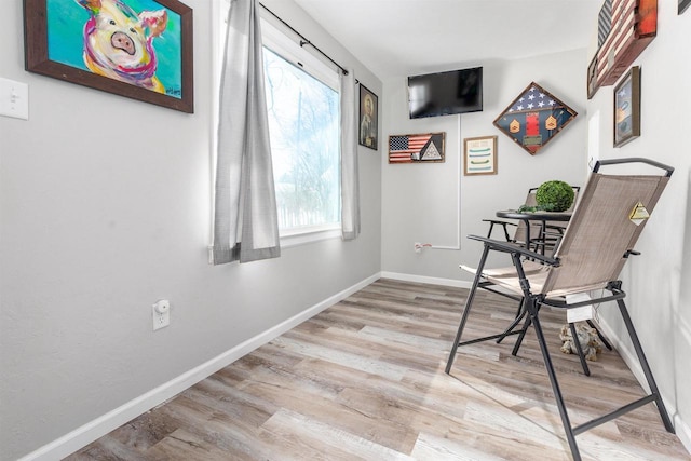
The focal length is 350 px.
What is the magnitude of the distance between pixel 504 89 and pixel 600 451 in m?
3.29

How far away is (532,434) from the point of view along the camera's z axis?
4.58ft

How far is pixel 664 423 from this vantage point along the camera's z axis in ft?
4.66

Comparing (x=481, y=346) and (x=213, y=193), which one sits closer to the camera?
(x=213, y=193)

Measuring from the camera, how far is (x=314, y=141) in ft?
9.39

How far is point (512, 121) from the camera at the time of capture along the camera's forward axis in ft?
11.5

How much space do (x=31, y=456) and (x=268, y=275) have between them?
1.35 metres

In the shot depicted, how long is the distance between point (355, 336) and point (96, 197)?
5.67 ft

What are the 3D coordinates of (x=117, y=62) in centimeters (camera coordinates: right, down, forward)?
(-91, -67, 138)

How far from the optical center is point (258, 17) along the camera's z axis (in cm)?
195

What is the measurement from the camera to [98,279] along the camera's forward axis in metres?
1.36

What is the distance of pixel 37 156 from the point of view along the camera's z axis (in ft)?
3.84

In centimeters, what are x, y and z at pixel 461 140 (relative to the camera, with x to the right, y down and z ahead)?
(126, -97, 379)

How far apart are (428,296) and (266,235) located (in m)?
2.02

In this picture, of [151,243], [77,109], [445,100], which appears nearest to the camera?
[77,109]

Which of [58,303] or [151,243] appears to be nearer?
[58,303]

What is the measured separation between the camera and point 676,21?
143 cm

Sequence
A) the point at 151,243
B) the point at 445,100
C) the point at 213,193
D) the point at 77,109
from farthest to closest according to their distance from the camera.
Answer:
the point at 445,100, the point at 213,193, the point at 151,243, the point at 77,109

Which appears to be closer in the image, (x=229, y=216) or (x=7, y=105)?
(x=7, y=105)

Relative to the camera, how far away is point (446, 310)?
3.02 metres

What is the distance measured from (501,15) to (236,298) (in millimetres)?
2833

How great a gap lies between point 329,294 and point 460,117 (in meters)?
2.36

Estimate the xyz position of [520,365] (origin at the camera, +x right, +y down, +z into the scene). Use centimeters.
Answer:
(100, 77, 198)
